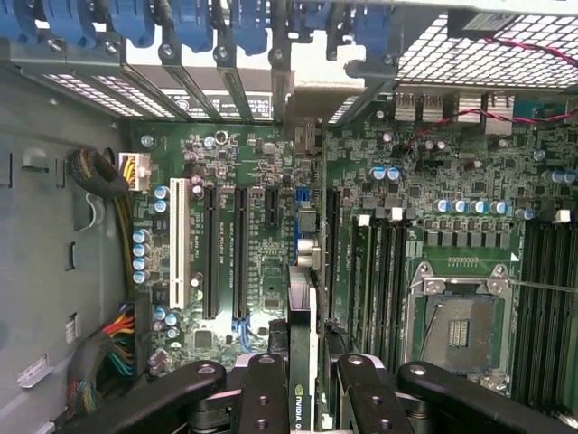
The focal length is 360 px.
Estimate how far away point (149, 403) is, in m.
0.08
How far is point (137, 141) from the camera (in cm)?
23.7
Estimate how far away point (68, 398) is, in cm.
18.0
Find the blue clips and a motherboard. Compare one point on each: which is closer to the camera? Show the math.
Blue clips: pixel (189, 23), depth ≈ 11.6 cm
Motherboard: pixel (225, 162), depth ≈ 24.1 cm
Depths: 11.6 < 24.1
Closer: blue clips
